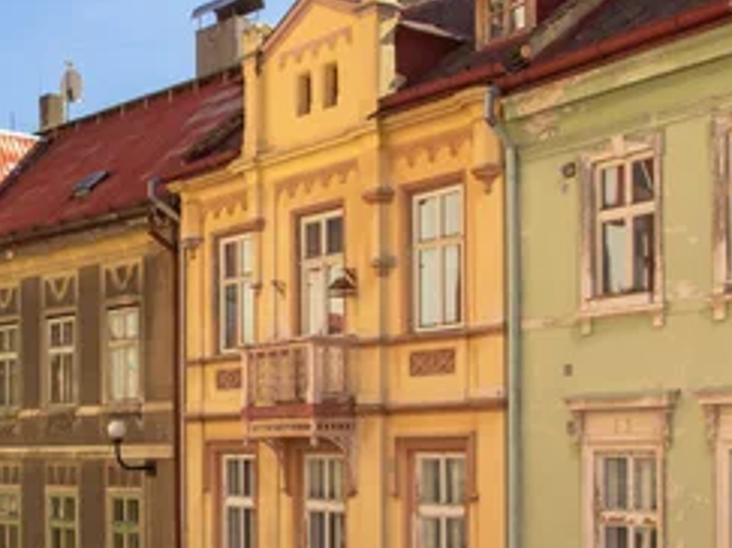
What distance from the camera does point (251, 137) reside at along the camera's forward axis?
71.2ft

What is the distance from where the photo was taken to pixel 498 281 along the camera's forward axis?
58.3 feet

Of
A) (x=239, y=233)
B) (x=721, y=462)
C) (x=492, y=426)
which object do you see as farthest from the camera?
(x=239, y=233)

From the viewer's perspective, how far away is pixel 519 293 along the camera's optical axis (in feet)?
57.4

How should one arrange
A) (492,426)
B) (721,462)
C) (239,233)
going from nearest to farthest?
(721,462) → (492,426) → (239,233)

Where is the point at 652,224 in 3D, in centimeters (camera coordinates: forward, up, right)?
(1613, 50, 293)

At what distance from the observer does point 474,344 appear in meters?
18.1

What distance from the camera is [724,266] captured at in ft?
50.1

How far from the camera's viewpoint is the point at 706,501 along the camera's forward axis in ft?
49.8

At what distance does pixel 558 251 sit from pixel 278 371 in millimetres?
4534

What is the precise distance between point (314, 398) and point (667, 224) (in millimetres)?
5286

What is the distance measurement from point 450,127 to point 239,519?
7.02 metres

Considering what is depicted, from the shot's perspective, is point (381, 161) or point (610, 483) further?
point (381, 161)

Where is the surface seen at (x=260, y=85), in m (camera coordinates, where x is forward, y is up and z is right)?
(21.73, 2.71, -1.53)

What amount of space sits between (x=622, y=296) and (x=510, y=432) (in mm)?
2168

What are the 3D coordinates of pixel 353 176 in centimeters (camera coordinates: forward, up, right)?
(1982, 128, -17)

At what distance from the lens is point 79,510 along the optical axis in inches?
1004

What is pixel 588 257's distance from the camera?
54.8 ft

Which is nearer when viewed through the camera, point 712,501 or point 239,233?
point 712,501

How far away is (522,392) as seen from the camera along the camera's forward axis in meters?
17.4

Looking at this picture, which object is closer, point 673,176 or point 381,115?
point 673,176

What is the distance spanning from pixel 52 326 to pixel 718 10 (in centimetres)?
1508

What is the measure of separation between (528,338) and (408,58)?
15.2 ft
